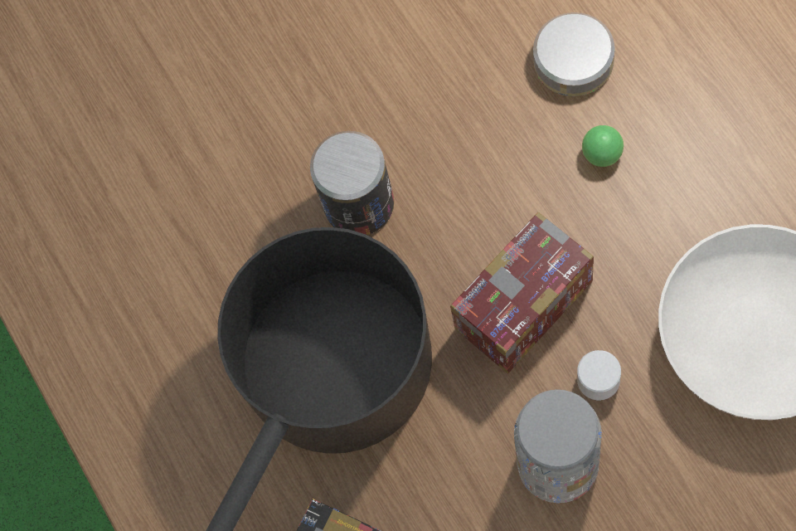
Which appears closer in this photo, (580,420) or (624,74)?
(580,420)

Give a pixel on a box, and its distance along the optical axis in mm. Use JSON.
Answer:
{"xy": [522, 292], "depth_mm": 1615}

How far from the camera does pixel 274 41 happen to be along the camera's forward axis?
1819mm

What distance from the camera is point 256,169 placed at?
176.9 centimetres

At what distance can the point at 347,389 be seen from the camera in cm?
167.4

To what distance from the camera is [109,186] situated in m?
1.779

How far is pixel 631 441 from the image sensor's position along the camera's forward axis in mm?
1633

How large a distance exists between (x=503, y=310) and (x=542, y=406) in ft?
0.449

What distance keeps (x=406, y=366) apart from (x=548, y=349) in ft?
0.470

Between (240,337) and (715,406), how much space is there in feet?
1.547

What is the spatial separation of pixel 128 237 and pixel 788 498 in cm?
72.2

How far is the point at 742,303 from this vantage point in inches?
65.58

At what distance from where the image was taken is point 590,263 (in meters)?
1.631

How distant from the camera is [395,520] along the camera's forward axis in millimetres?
1629

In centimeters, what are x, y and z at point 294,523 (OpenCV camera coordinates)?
(-10.1, 25.3, 163.7)

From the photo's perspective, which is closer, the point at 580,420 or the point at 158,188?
the point at 580,420

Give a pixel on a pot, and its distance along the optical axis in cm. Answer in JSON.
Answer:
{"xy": [322, 348], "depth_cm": 169.1}

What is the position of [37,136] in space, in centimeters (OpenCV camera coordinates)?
(-39.0, -14.0, 180.7)
